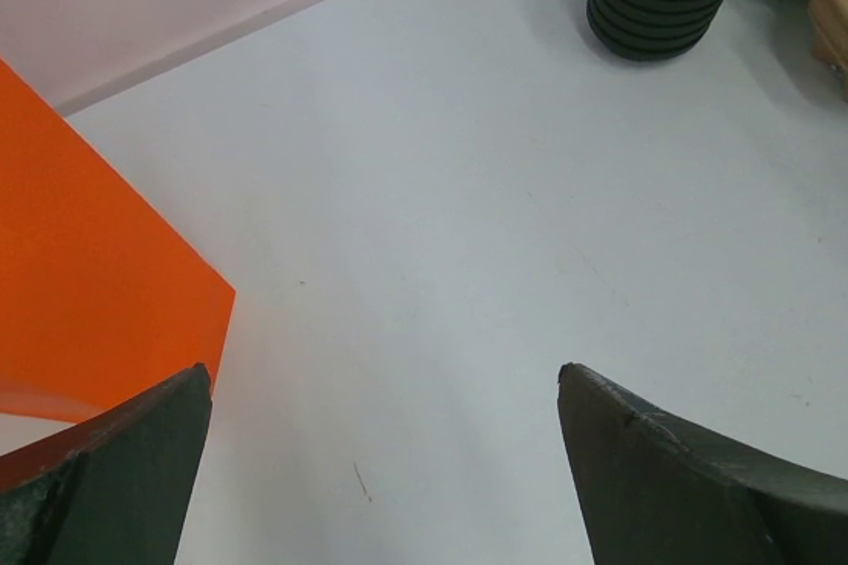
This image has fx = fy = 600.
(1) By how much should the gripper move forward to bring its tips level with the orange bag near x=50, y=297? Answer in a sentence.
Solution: It's 8.4 cm.
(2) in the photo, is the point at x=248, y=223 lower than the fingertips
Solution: No.
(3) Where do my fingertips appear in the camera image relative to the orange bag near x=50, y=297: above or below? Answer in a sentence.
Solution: In the camera image, the fingertips are below the orange bag near x=50, y=297.
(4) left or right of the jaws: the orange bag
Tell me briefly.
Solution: Left, I think.
